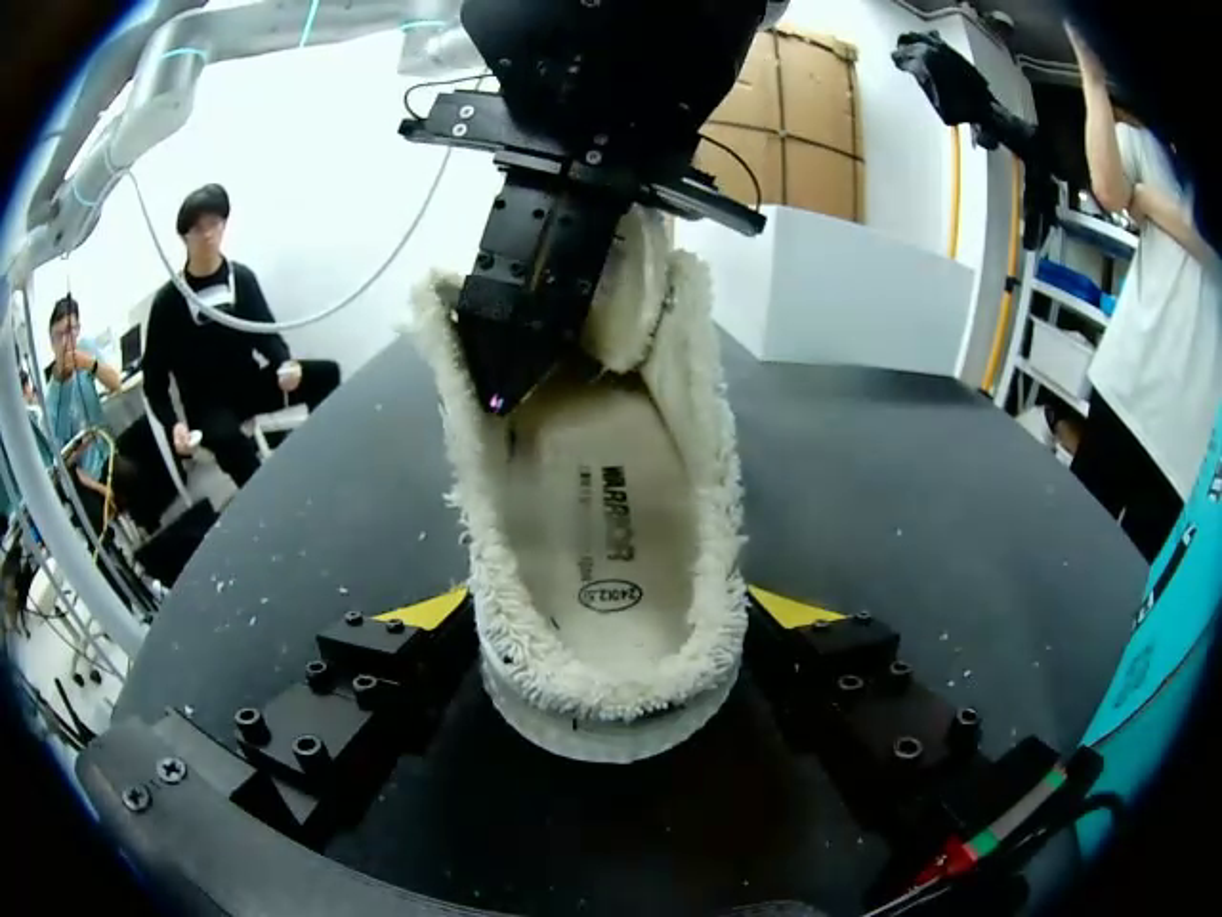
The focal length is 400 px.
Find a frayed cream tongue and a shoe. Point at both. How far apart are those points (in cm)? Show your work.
Frayed cream tongue: pixel (625, 310), depth ≈ 14.1 cm
Shoe: pixel (562, 591), depth ≈ 10.9 cm
Gap across the image ≈ 9.3 cm
Depth gap = 14.1 - 10.9 = 3.2 cm
Straight-line distance = √(gap across the image² + depth gap²) = √(9.3² + 3.2²) = 9.8 cm
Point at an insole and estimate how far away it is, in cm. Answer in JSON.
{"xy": [566, 482], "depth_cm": 14.0}
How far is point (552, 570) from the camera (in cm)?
11.5
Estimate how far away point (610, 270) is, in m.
0.139
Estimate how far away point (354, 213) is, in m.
1.160
